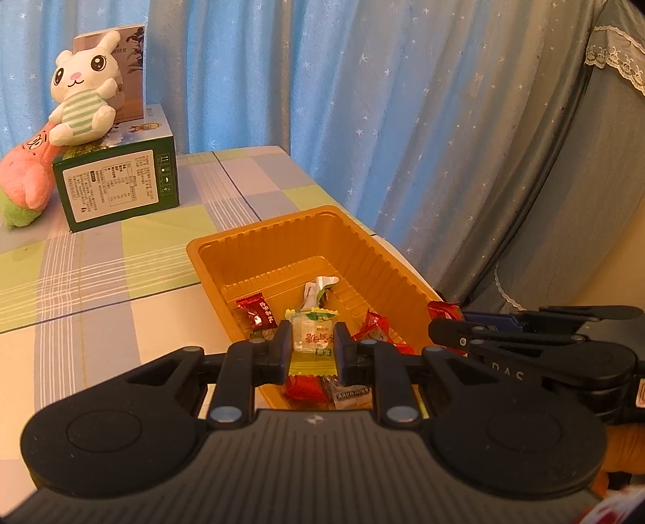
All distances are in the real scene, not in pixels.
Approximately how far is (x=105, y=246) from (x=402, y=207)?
0.959m

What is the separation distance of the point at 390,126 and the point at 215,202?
577 mm

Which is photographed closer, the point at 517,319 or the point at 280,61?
the point at 517,319

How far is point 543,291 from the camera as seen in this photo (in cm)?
91.9

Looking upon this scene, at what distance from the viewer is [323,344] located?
0.456 feet

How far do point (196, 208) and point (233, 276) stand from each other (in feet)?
0.593

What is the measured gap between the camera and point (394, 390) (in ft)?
0.227

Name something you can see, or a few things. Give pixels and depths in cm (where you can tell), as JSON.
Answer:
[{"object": "small red packet", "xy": [256, 312], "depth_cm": 32.3}, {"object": "green box", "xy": [117, 183], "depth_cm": 38.2}, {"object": "pink plush", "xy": [24, 177]}, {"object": "green-and-white wrapper", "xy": [317, 287], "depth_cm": 35.9}, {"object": "orange plastic tray", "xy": [282, 237], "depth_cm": 38.7}, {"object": "yellow-green snack packet", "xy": [313, 341], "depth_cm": 14.1}]

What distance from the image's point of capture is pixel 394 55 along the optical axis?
644 mm

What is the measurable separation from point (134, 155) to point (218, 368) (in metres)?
0.415

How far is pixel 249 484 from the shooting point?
4.0 centimetres

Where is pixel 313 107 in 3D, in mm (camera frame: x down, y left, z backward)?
(-397, 4, -748)

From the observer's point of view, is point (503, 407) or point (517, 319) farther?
point (517, 319)

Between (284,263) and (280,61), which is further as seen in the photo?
(280,61)

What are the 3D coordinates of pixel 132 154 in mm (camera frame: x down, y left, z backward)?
(-150, 271, -371)

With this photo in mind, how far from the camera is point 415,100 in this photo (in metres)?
0.775

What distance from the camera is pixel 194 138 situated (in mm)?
708

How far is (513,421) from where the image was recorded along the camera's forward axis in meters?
0.049
